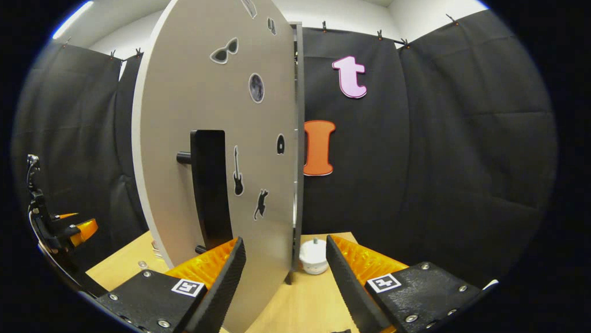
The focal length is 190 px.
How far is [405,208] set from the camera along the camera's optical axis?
35.8cm

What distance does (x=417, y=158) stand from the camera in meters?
0.33

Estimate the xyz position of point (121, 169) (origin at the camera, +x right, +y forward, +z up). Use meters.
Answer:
(-0.547, 0.393, -0.023)

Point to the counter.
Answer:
(308,313)

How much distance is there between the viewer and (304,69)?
301mm

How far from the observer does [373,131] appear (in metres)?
0.34

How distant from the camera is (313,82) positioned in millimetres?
307

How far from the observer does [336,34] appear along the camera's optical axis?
11.55 inches

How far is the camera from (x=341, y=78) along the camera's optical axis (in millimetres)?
308

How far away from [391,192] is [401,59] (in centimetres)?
35.5

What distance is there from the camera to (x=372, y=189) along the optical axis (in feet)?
1.17

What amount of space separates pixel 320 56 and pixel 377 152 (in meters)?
0.24

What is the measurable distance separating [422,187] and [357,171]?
0.492 ft

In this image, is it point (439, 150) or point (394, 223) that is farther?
point (394, 223)

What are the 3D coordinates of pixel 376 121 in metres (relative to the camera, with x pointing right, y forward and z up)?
(0.161, 0.331, 0.098)

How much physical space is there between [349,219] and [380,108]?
26.4 cm
